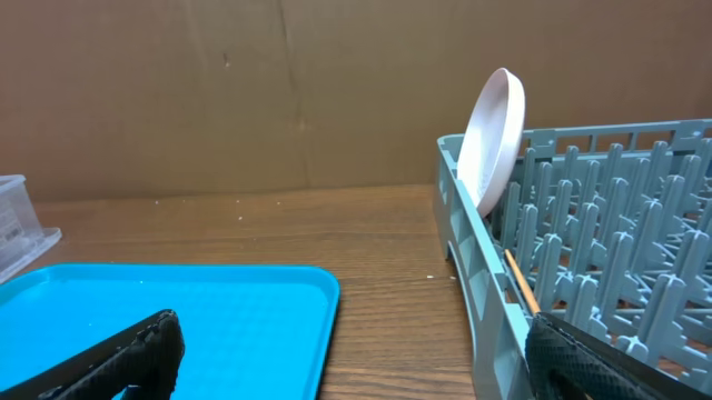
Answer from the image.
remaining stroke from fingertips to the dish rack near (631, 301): 17.9 centimetres
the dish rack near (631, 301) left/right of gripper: Right
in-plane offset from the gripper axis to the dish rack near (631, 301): Right: 24.4 centimetres and down: 14.2 centimetres
